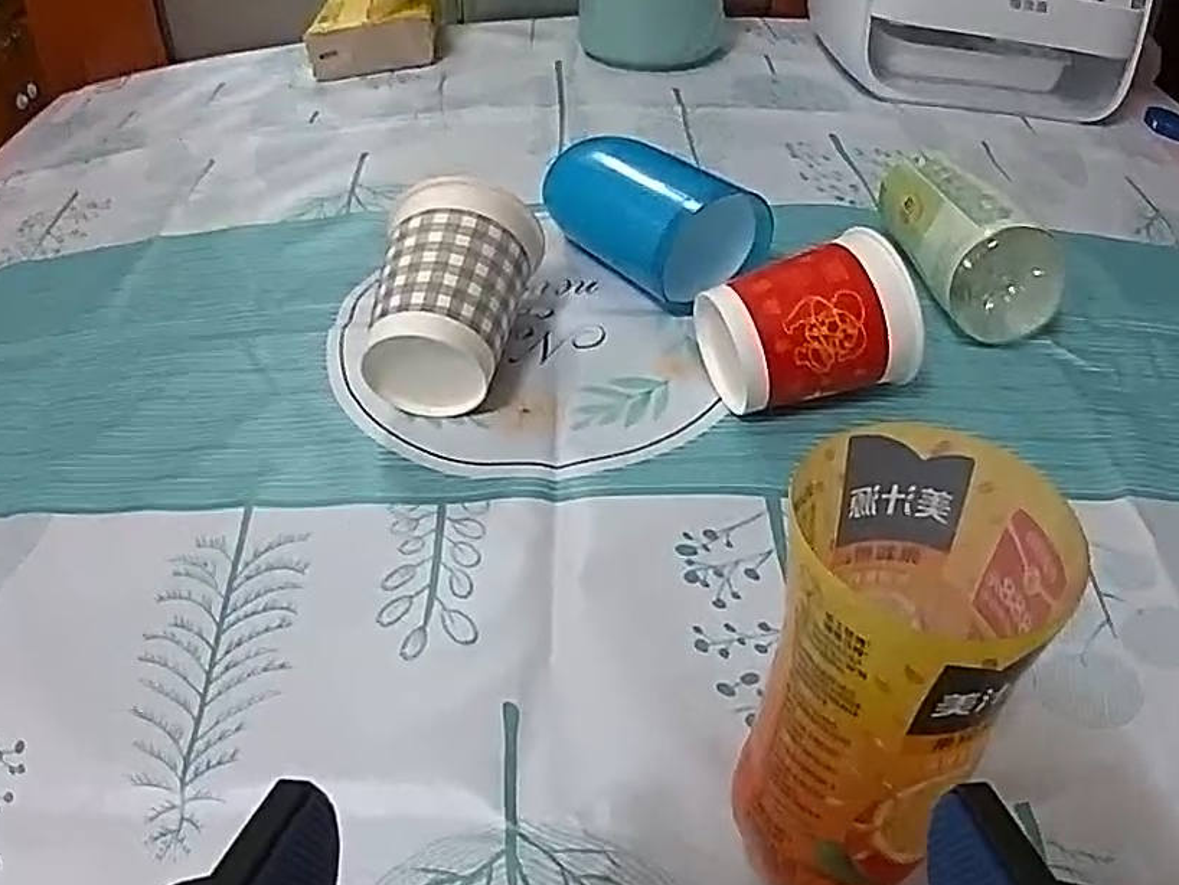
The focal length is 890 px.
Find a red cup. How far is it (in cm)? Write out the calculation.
Location: (816, 322)
Edges: (791, 254), (829, 398)
Span in the image = sqrt((829 - 791)**2 + (398 - 254)**2) = 149 px
Real span ~ 6.0 cm
Depth = focal length * real span / span in the image = 890 * 6.0 / 149 = 35.8 cm
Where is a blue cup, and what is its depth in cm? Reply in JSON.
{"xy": [657, 221], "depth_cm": 36.9}
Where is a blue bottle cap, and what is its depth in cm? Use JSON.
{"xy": [1172, 124], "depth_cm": 60.2}
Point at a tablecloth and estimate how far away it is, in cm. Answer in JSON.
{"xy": [52, 596], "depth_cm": 30.5}
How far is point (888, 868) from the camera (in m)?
0.21
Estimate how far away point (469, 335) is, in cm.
33.0
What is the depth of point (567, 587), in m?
0.31
